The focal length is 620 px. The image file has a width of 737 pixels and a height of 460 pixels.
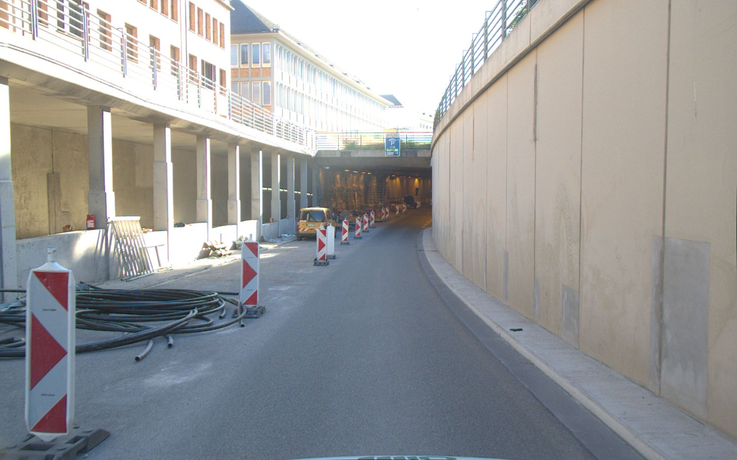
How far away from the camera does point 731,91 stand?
4307 millimetres

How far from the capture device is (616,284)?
6.32 meters

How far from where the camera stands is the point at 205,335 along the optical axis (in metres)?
8.36

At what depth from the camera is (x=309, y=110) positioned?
7877 cm

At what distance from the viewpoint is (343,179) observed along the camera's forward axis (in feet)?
194

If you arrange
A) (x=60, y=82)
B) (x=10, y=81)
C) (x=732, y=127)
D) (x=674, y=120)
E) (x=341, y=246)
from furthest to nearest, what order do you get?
(x=341, y=246) > (x=60, y=82) > (x=10, y=81) > (x=674, y=120) > (x=732, y=127)

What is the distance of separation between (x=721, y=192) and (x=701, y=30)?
3.99 feet

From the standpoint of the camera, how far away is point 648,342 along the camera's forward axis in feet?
18.4

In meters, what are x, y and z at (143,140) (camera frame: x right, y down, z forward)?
(-10.25, -3.62, 27.49)

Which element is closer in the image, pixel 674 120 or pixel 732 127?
pixel 732 127

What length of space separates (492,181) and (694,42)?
796cm

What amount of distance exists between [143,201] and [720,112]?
90.1ft

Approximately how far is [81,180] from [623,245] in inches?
854

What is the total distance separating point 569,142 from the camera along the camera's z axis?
25.4 ft

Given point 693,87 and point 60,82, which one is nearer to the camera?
point 693,87

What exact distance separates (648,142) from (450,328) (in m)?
4.60

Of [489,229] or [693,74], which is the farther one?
[489,229]

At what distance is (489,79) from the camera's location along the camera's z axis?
492 inches

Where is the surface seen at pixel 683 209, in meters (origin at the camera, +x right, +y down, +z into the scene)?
(2.48, -0.13, 4.98)

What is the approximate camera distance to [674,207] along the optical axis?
5.14 metres

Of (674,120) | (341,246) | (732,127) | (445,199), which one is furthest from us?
(341,246)

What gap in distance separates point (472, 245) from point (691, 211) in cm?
1088

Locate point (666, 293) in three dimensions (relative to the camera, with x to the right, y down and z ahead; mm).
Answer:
(2486, 549, 5280)
